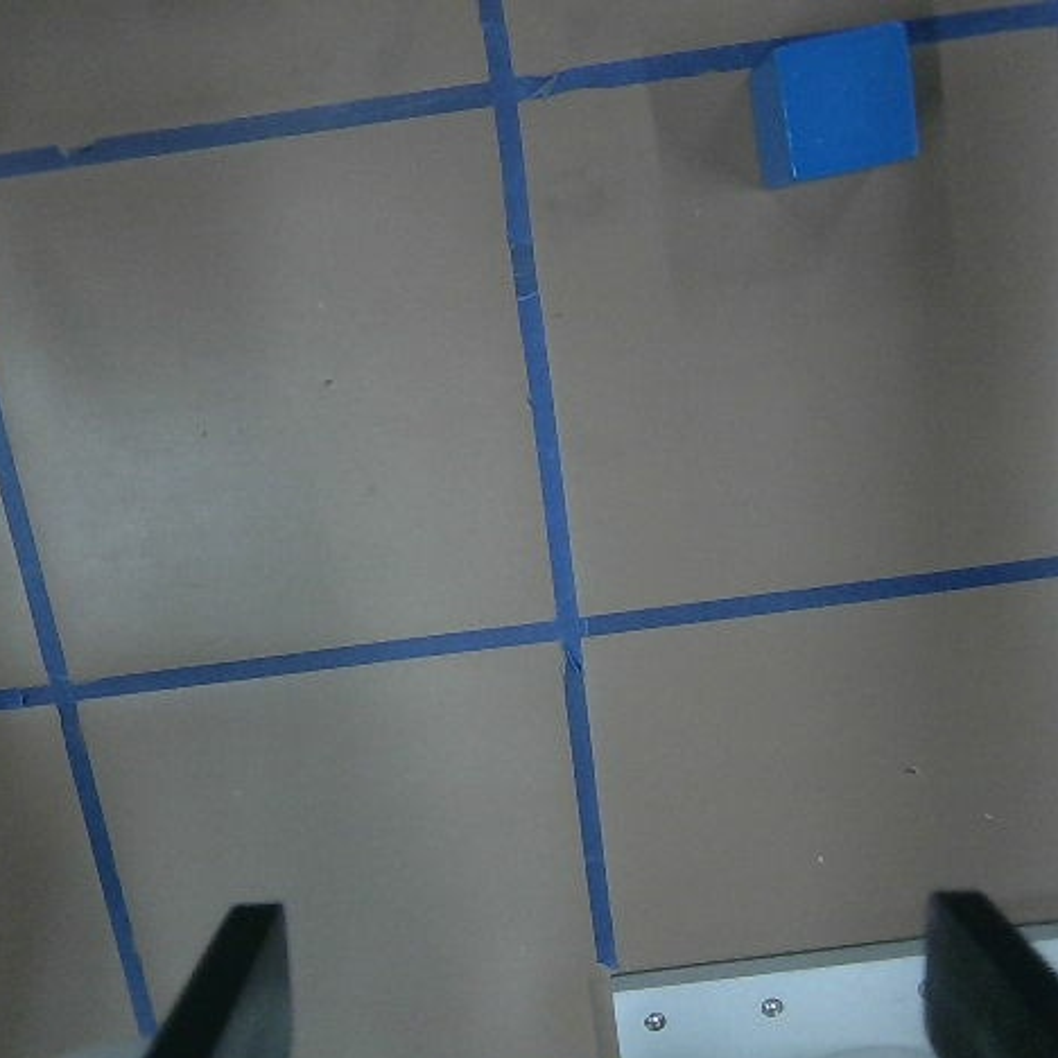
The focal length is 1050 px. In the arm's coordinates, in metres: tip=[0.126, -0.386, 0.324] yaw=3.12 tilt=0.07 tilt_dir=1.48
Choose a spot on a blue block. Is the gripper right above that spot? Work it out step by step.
Blue block: pixel (837, 91)
Where the gripper would land: (552, 538)
Offset right in the picture ≈ 0.109 m
Offset up in the picture ≈ 0.179 m
Picture right, in the arm's axes = (cos(yaw), sin(yaw)) = (cos(3.12), sin(3.12)) = (-1.000, 0.022)
Picture up, in the arm's axes = (-sin(yaw), cos(yaw)) = (-0.022, -1.000)
Move = offset right · picture right + offset up · picture up = 0.109 · (-1.000, 0.022) + 0.179 · (-0.022, -1.000) = (-0.113, -0.177) m
Target = tip + move = (0.126, -0.386) + (-0.113, -0.177) = (0.013, -0.563) m
Length of the move = √((-0.113)² + (-0.177)²) = 0.210 m
Lined up (within 0.02 m)? 0.210 ≥ 0.02, so no
